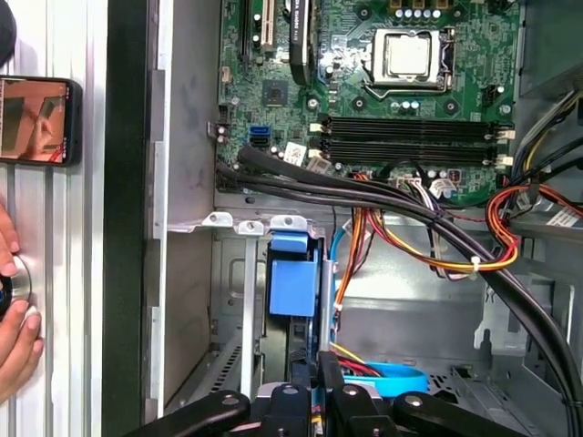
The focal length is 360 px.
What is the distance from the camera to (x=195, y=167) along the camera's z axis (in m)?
0.276

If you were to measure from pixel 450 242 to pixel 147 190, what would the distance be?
7.55 inches

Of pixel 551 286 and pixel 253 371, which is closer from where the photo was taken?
pixel 253 371

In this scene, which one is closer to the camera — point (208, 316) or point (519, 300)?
point (519, 300)

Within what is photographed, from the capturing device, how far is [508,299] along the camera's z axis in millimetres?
219

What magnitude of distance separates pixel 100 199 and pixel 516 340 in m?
0.376

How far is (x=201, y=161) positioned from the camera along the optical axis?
288mm

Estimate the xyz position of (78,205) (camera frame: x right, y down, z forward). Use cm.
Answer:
(-20.8, -1.7, 34.8)

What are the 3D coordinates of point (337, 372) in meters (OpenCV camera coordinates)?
(0.016, 0.052, 0.125)

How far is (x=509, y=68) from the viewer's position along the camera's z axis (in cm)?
29.4

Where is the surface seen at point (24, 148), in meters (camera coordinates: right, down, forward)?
(-0.251, -0.070, 0.333)

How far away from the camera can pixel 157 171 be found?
0.165 m

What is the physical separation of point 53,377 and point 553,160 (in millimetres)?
497

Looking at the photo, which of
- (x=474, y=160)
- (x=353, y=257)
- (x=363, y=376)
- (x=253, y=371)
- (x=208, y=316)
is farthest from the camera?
(x=208, y=316)

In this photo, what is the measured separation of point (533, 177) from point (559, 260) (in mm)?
92

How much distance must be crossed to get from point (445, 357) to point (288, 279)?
230 millimetres

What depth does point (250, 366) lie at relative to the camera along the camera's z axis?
179mm

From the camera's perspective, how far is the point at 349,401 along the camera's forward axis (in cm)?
10.3

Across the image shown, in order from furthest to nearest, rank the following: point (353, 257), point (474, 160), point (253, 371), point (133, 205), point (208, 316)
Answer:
point (208, 316) > point (474, 160) > point (353, 257) > point (253, 371) > point (133, 205)

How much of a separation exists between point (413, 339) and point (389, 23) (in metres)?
0.276

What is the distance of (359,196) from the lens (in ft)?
0.790

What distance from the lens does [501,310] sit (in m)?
0.261
